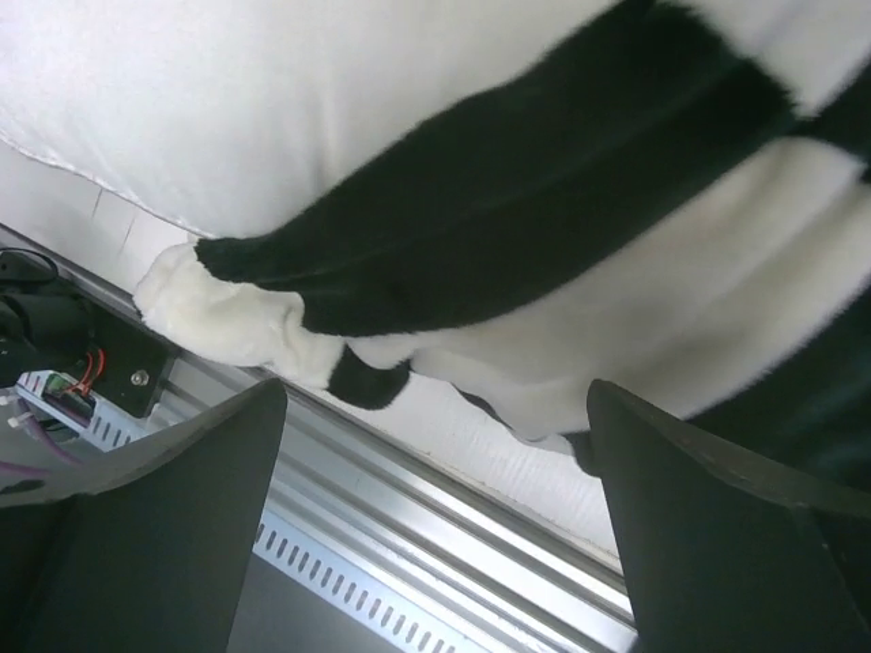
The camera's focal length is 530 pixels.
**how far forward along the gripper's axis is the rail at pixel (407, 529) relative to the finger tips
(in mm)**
53 mm

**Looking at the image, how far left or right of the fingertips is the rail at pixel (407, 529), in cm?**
left by 2.3 cm

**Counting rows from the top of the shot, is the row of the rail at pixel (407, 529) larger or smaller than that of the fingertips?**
larger

